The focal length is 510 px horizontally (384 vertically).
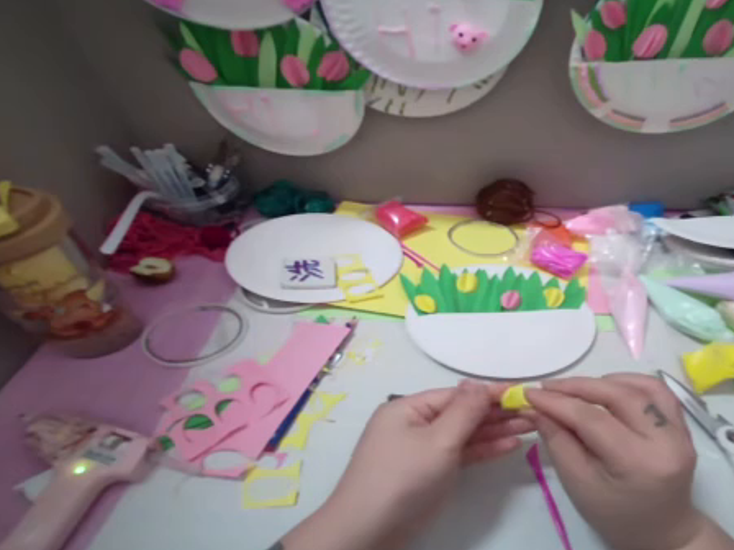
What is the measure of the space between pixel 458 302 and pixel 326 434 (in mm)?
189

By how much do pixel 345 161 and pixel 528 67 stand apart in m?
0.232

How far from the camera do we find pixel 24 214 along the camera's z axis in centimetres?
37.0

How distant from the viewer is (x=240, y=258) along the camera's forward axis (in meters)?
0.544

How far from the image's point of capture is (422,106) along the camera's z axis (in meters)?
0.508

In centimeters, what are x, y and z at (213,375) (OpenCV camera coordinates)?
(-11.9, 10.8, 44.3)

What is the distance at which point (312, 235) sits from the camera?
56.8cm

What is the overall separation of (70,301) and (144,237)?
18.3 cm

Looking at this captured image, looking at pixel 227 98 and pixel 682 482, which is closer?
pixel 682 482

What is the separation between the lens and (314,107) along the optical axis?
1.675 feet

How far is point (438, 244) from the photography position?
0.562 m

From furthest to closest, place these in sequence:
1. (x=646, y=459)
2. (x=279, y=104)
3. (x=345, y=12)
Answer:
(x=279, y=104), (x=345, y=12), (x=646, y=459)

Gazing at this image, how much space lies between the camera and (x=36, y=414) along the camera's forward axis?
0.423m

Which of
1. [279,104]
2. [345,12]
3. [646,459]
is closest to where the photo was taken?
[646,459]

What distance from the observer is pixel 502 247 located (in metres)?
0.548

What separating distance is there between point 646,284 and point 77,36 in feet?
2.053

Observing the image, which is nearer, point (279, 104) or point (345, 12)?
point (345, 12)

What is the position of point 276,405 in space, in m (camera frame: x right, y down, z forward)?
(-0.066, 0.131, 0.405)

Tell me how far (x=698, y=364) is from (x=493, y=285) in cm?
20.2

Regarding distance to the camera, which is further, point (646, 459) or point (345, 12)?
point (345, 12)

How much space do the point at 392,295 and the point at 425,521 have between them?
0.270m

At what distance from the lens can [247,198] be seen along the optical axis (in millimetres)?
628

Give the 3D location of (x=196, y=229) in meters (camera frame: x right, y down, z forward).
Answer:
(-0.175, -0.064, 0.597)
